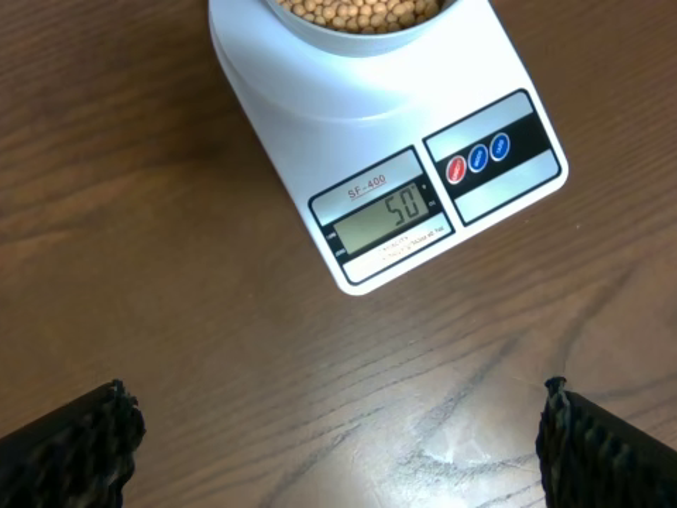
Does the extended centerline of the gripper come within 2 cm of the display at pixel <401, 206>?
no

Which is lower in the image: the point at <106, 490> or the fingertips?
the point at <106, 490>

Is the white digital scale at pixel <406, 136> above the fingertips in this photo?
yes

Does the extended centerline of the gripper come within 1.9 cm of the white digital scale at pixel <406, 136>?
no

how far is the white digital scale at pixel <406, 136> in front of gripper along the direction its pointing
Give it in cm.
18.7 cm

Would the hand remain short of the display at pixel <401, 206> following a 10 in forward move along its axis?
no

